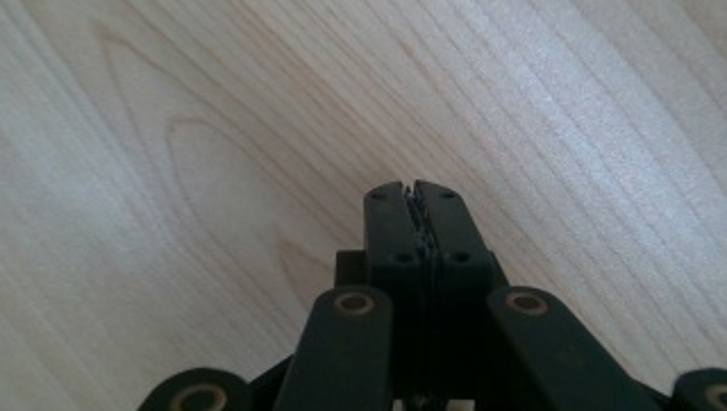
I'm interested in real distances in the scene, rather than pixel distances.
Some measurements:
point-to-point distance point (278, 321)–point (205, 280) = 22 millimetres.
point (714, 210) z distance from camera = 117 millimetres.
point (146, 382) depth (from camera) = 138 millimetres.
